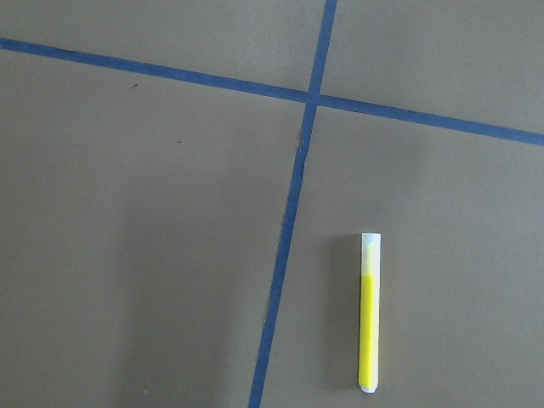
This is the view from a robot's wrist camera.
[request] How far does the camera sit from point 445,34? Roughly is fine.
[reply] Somewhere near 0.36m.
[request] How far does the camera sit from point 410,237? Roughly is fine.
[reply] Somewhere near 0.35m.
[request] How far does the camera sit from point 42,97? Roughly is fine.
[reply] Somewhere near 0.36m.
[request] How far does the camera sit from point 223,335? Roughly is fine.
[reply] Somewhere near 0.34m.
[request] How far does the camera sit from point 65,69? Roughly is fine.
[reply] Somewhere near 0.36m.
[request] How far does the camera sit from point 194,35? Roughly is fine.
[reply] Somewhere near 0.36m.
